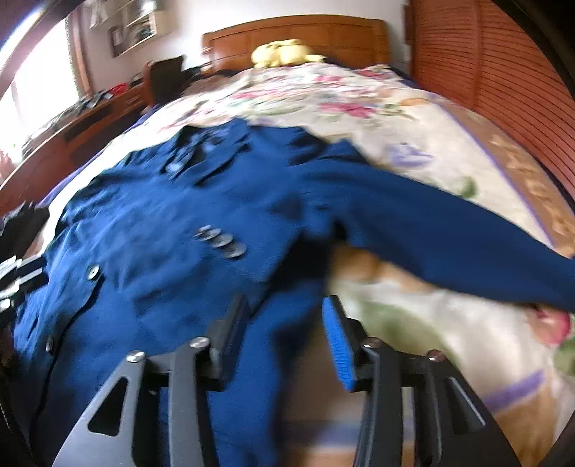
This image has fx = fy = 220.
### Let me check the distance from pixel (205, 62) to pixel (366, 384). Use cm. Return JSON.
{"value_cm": 194.0}

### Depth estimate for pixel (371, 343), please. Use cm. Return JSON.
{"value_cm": 7.2}

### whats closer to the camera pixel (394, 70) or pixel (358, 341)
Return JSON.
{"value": "pixel (358, 341)"}

